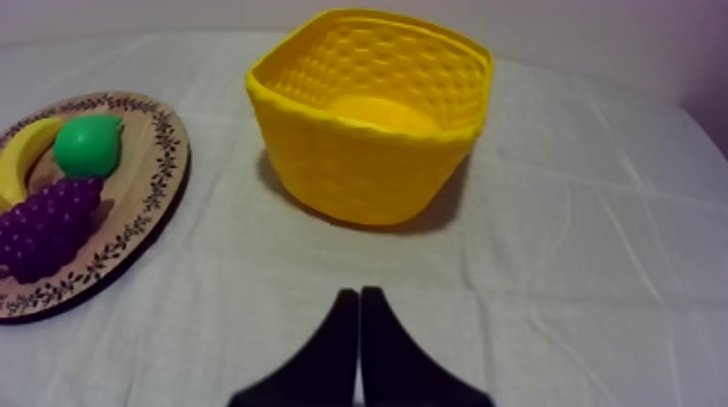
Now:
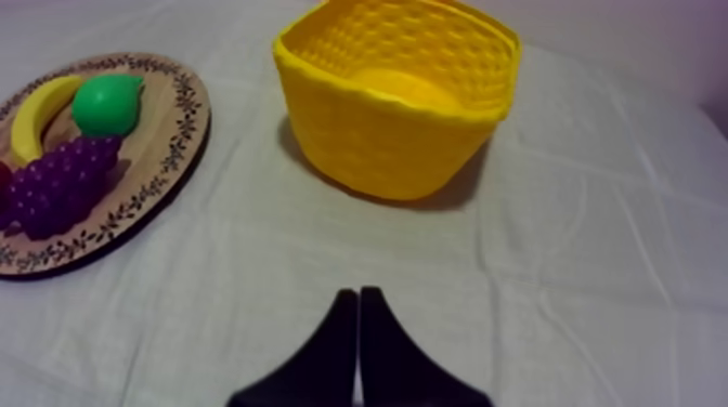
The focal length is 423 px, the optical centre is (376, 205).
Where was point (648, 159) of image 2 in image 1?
[631, 163]
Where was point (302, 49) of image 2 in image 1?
[275, 81]
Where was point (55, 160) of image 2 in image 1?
[39, 203]
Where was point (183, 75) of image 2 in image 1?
[161, 112]
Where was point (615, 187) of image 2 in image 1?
[600, 195]
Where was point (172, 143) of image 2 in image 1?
[153, 181]
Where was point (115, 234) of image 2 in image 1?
[101, 274]
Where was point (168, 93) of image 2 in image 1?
[147, 132]
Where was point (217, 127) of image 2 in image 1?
[197, 163]
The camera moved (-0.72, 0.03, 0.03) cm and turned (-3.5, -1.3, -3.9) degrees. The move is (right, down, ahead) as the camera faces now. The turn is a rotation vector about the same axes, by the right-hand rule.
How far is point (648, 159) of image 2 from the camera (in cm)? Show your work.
Match in image 1: (631, 163)
Lens distortion: too large to triangulate
Estimated depth ≈ 45.7 cm
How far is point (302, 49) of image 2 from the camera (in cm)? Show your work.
Match in image 1: (275, 81)
Lens distortion: too large to triangulate
Estimated depth ≈ 33.8 cm
